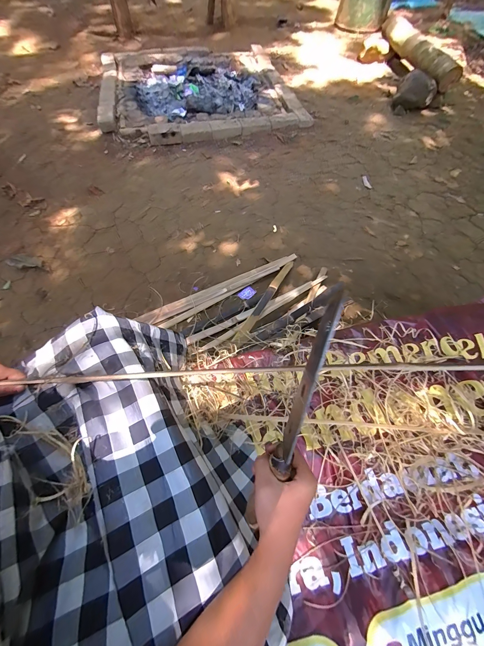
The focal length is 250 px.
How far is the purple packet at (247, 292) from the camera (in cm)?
126.6
